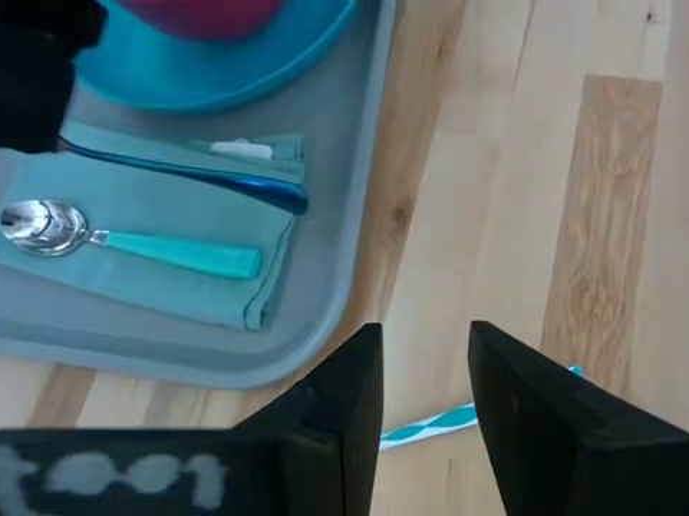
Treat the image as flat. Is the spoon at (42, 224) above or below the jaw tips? Above
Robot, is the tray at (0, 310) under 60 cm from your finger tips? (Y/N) Y
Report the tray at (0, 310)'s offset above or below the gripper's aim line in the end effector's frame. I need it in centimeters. Down by 8.2 cm
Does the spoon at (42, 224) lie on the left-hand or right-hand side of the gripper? Left
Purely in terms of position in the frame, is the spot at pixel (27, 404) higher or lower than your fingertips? Lower
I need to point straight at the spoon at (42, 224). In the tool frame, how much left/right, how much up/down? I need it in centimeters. Left by 23.9 cm / down by 2.4 cm
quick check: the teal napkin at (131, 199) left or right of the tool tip Left
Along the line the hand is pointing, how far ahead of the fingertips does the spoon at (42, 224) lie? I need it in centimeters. ~19.7 cm
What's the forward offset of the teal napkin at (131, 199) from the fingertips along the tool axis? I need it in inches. ~8.5 in
